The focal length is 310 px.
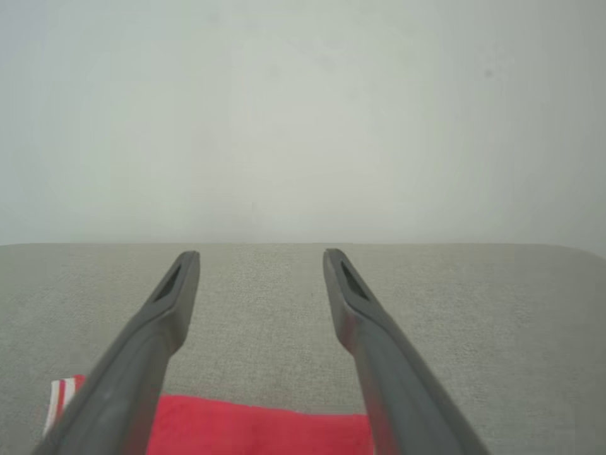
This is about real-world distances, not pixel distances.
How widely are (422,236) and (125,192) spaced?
1.989 ft

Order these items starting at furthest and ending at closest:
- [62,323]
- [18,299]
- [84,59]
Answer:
[84,59], [18,299], [62,323]

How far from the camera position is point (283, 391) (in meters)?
0.24

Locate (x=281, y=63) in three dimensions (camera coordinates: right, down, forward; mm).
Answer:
(-35, -261, 514)

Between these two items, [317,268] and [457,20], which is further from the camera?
[457,20]

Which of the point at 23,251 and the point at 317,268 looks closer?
the point at 317,268

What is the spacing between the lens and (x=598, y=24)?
0.46m

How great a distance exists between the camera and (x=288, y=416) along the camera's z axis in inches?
8.03

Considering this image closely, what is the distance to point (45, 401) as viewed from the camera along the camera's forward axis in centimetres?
22.8

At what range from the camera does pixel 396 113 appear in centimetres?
53.2

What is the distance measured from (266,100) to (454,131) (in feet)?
1.02

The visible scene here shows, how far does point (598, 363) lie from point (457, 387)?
0.413ft

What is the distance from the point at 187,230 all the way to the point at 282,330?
1.444ft

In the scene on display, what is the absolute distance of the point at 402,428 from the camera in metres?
0.06

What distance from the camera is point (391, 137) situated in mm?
548

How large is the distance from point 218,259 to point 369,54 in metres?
0.38

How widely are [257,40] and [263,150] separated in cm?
16.8

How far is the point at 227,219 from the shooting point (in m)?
0.64

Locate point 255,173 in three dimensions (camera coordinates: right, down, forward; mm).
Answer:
(-89, -102, 592)

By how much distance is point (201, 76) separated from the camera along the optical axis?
1.742 feet

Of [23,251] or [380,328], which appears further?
[23,251]

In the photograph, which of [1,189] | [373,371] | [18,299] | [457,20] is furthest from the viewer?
[1,189]

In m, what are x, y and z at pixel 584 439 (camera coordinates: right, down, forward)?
(0.187, 0.140, 0.203)
